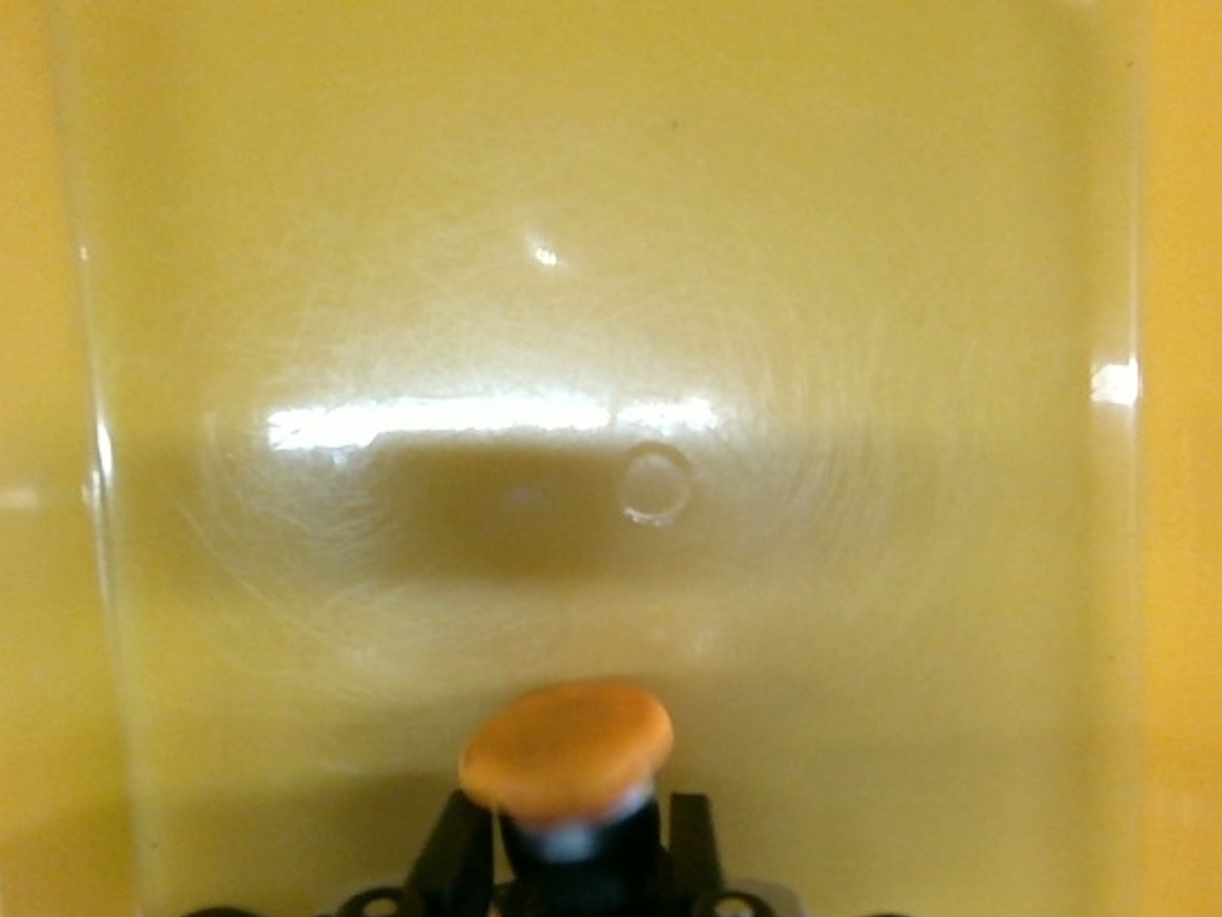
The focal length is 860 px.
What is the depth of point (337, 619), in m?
0.172
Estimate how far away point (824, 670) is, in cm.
18.4
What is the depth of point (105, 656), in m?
0.164
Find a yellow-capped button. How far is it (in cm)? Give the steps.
Pixel: (558, 754)
Opposite edges: (461, 760), (671, 745)
Apparent size = √((671 - 461)² + (760 - 745)²) = 211 px
Actual size ≈ 3.8 cm
Depth = focal length · actual size / apparent size = 860 · 3.8 / 211 = 15.5 cm
